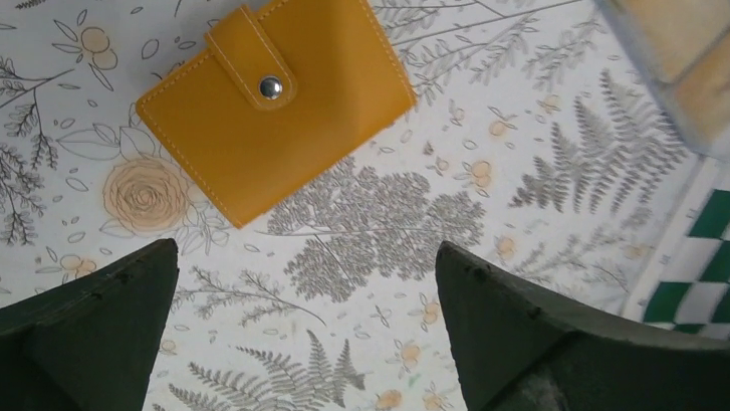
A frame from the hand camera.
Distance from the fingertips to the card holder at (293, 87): 0.070m.
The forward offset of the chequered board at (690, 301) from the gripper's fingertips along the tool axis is 0.068m.
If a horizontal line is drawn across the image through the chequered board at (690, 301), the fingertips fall above it.
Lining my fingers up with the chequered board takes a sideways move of 0.300m right.
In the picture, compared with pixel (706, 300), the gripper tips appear higher.
